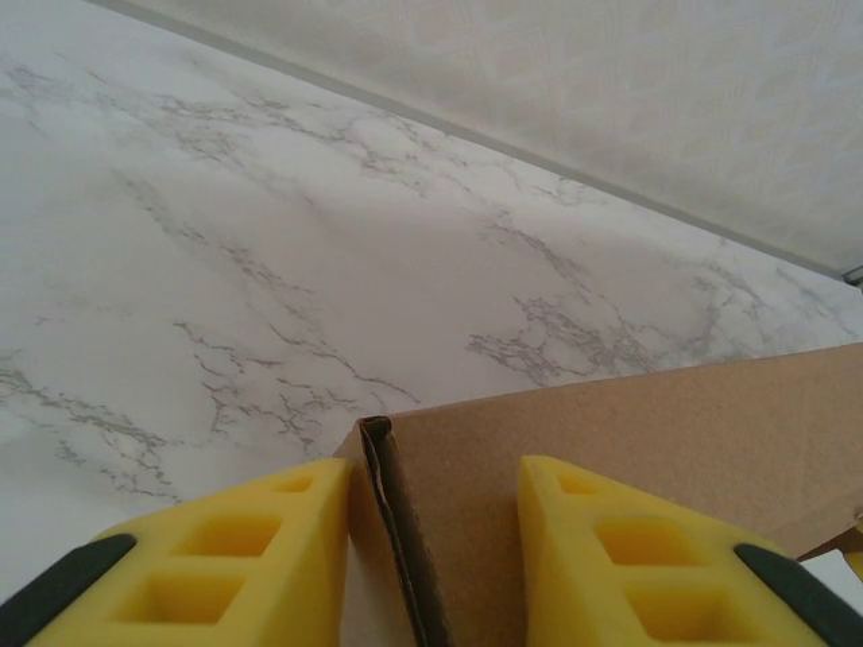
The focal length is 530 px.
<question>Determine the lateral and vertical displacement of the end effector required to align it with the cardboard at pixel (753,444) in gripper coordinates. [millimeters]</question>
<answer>86 millimeters to the right, 26 millimeters down</answer>
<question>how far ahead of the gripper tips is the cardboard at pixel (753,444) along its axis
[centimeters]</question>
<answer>4.0 centimeters</answer>
